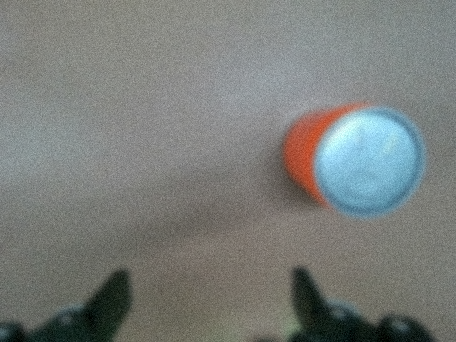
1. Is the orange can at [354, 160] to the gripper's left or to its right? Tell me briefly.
Should be right.
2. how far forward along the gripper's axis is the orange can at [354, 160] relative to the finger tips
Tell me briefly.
251 mm in the pointing direction.
